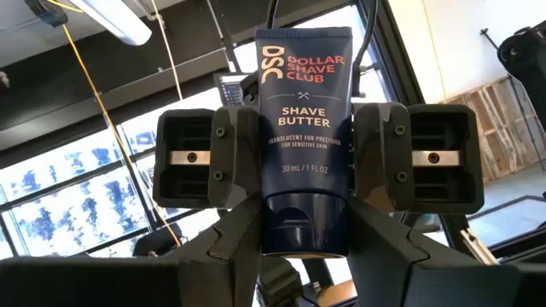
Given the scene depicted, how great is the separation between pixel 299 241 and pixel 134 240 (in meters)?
3.610

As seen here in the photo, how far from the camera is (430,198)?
16.2cm

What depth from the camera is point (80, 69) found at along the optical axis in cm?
289.0

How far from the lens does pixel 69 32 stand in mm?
2731

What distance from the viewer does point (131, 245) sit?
3158mm

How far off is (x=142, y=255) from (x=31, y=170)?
2.177 meters

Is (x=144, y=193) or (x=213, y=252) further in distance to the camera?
(x=144, y=193)

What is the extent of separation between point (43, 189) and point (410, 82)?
3925 millimetres

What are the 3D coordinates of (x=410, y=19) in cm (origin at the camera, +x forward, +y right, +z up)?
(296.4, 146.5, 148.5)

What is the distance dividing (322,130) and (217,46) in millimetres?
3290

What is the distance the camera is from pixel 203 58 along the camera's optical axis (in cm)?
307.0

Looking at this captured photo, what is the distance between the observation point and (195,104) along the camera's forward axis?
3142 mm

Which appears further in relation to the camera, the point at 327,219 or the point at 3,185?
the point at 3,185

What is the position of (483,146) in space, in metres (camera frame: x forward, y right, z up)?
(3.164, 2.405, 0.115)

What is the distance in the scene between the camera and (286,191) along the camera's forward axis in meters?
0.090

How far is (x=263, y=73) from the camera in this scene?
0.333 feet

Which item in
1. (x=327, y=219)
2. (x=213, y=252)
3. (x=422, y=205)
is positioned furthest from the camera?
(x=422, y=205)

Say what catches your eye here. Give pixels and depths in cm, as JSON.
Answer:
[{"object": "dark blue shave butter tube", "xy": [304, 136], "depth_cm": 9.4}]
